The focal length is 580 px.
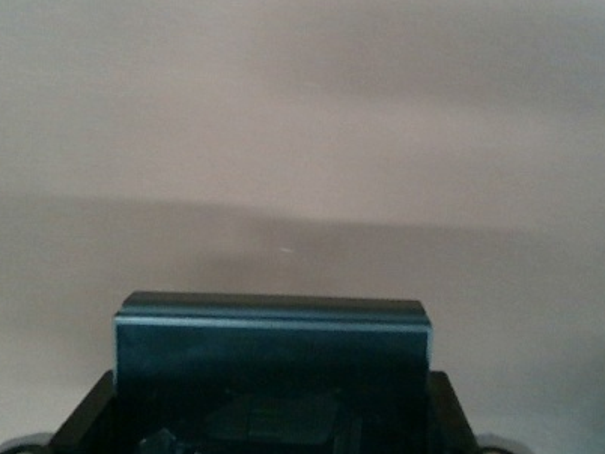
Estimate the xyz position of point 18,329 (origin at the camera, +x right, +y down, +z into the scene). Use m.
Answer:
(-0.116, 0.042, 0.244)

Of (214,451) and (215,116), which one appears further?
(215,116)

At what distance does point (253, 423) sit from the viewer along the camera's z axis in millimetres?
136

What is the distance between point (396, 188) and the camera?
0.683 feet

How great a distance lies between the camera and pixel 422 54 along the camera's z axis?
0.186m

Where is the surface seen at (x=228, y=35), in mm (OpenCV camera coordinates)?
(-24, -62, 186)

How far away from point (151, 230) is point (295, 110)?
7.2cm

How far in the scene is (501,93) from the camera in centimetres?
19.1

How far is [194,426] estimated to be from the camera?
137 millimetres

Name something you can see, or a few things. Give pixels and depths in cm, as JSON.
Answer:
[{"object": "black phone", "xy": [273, 378], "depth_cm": 13.4}]

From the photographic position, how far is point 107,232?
0.726 feet

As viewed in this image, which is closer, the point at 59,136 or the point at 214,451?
the point at 214,451

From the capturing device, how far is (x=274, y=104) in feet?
0.642

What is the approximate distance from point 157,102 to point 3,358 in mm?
135

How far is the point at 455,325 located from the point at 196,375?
0.131m

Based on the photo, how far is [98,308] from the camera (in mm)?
238

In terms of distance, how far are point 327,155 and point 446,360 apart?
10.2 centimetres

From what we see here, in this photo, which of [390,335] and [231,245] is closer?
[390,335]
